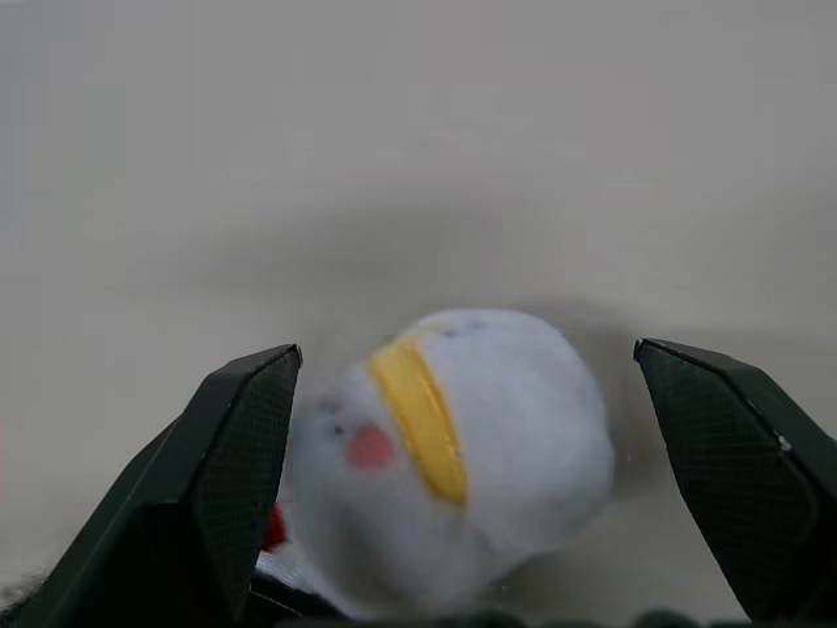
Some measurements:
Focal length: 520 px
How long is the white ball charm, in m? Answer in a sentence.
It's about 0.065 meters long.

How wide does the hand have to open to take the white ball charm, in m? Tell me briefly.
Best guess: 0.046 meters.

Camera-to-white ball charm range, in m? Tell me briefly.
About 0.085 meters from the camera.

